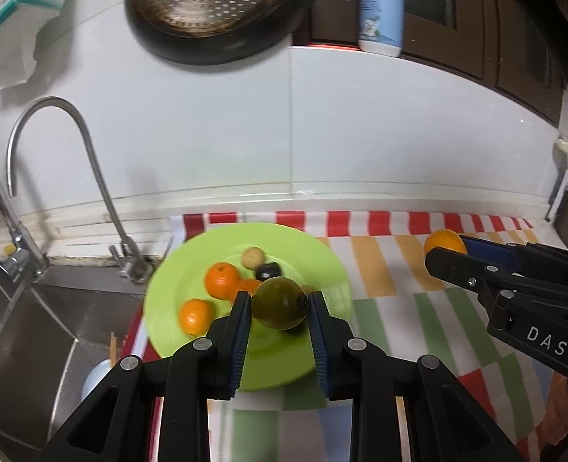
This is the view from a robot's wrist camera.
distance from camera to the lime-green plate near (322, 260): 11.1 in.
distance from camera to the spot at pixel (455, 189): 13.8 in.
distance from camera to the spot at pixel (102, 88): 8.8 in.
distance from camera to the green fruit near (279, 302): 4.3 in.
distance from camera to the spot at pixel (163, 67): 8.9 in.
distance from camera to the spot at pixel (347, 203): 13.6 in.
